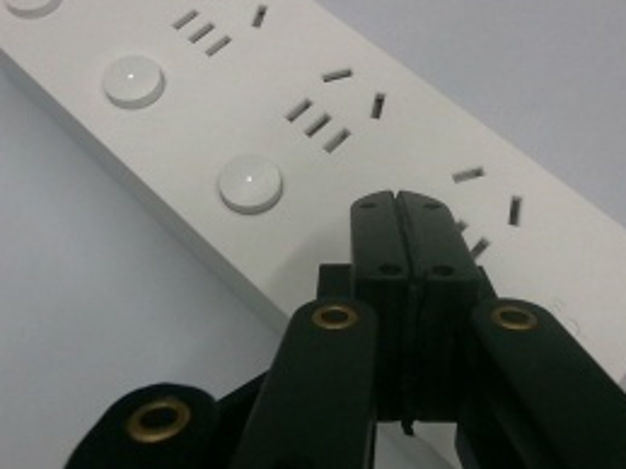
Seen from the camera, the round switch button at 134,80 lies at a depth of 5 inches.
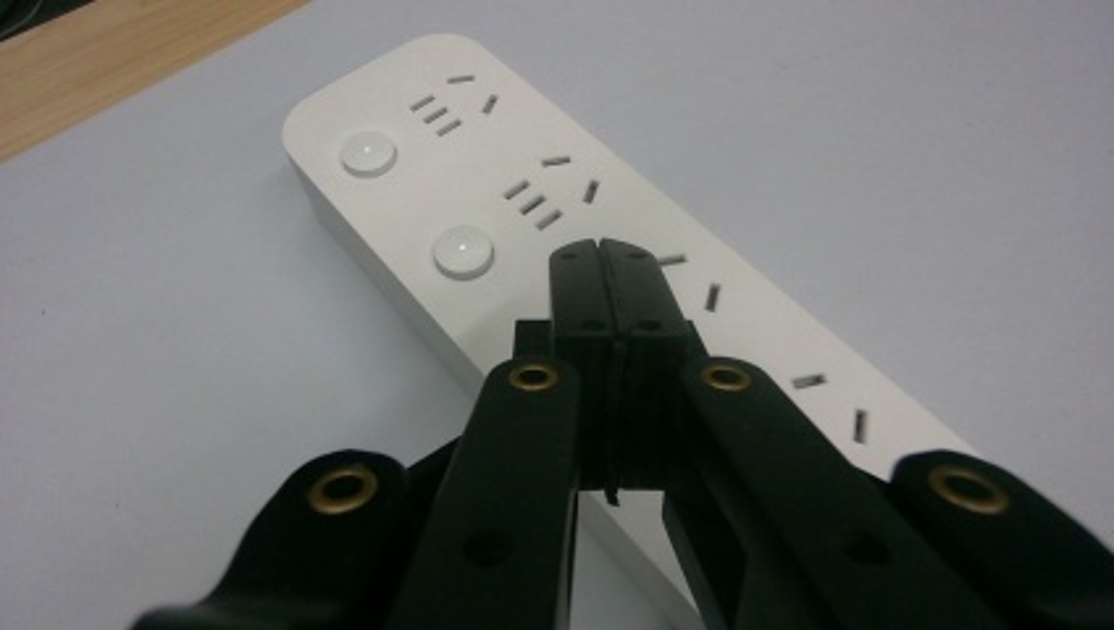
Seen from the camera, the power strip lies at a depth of 6 inches.
